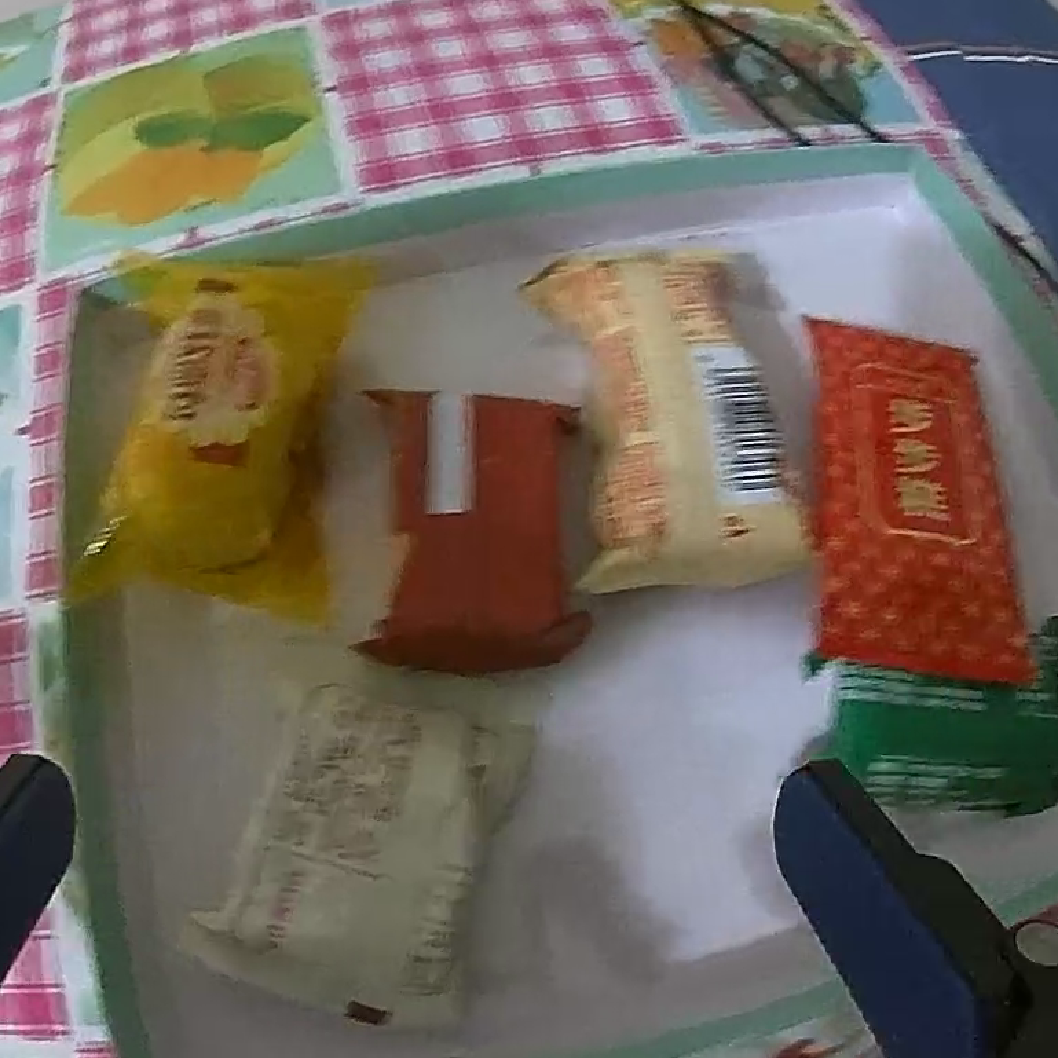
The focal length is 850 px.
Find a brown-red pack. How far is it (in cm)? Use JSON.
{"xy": [472, 549], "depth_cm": 19.5}
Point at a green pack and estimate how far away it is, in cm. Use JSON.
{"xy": [954, 742], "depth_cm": 16.3}
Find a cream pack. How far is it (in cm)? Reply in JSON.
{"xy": [678, 412], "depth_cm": 19.1}
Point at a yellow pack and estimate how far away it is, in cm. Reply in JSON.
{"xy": [218, 439], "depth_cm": 19.2}
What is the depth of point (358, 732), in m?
0.19
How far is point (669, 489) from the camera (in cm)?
18.7
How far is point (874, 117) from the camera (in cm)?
28.5
